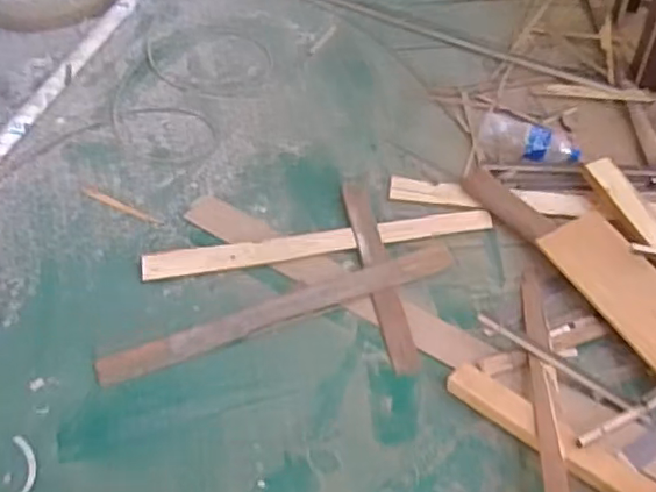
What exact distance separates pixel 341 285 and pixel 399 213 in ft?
0.981

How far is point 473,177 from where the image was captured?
2.044 meters

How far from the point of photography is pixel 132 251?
1.920m

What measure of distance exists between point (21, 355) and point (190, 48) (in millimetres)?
1265

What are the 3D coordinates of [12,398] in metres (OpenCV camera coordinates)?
(-0.697, 0.352, 1.612)

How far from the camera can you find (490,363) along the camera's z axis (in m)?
1.618

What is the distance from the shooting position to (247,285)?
1.842 m

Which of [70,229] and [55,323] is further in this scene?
[70,229]

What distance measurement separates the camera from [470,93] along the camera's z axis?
7.574 ft

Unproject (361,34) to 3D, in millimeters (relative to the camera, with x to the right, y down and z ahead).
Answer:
(135, -714, 2543)

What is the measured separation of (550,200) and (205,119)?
3.565 feet

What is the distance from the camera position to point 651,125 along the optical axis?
2161mm

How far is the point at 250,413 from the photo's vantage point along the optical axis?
161.3 cm

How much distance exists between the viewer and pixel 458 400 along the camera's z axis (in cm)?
157.3

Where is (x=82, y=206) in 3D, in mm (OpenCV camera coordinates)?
(-661, -91, 2041)

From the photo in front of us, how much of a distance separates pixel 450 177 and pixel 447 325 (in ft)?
1.788

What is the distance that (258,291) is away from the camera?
1.830 m

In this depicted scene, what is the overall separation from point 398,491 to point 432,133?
46.66 inches

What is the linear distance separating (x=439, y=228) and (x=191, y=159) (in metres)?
0.767
